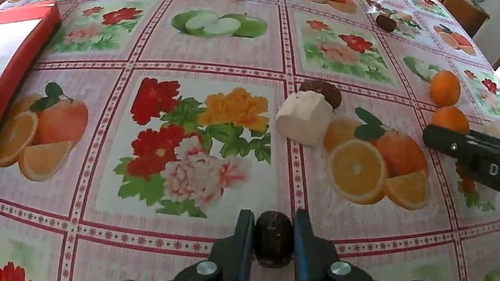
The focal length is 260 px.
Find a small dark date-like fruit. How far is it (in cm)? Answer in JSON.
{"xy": [273, 245], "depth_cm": 10.9}
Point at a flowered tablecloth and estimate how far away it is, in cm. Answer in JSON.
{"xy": [208, 53], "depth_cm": 18.7}
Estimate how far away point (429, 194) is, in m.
0.162
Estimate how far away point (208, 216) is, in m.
0.125
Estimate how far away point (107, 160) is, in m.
0.127
